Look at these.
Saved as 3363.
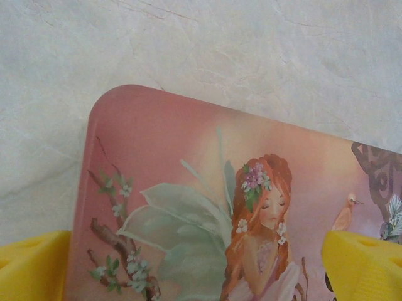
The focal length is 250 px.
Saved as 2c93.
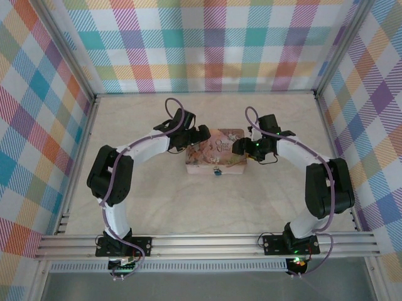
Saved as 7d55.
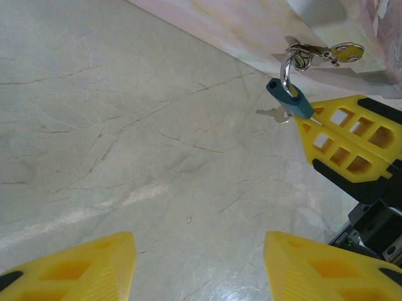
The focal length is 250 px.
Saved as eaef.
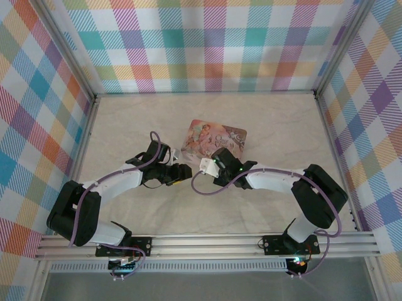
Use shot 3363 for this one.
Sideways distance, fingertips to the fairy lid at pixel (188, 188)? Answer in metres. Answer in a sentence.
The side offset from the fingertips to the fairy lid at pixel (188, 188) works out to 0.004 meters to the left.
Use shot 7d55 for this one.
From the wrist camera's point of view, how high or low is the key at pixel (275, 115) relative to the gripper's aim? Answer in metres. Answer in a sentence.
In the eye-in-hand camera, the up/down gap between the gripper's aim and the key at pixel (275, 115) is 0.004 meters up.
